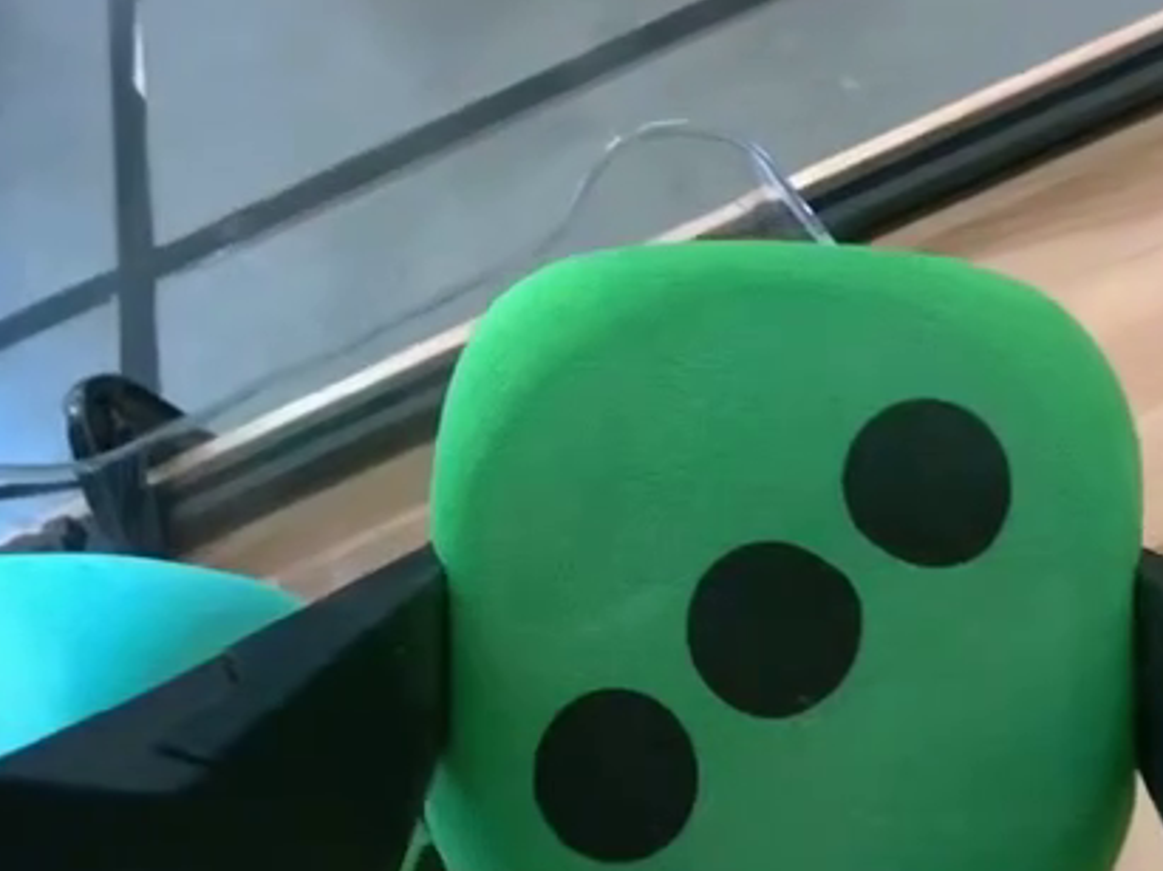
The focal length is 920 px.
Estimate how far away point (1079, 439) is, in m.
0.09
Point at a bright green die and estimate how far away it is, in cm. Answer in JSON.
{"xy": [782, 575], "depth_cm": 9.2}
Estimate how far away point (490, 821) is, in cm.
9.1
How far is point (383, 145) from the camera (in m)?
1.62
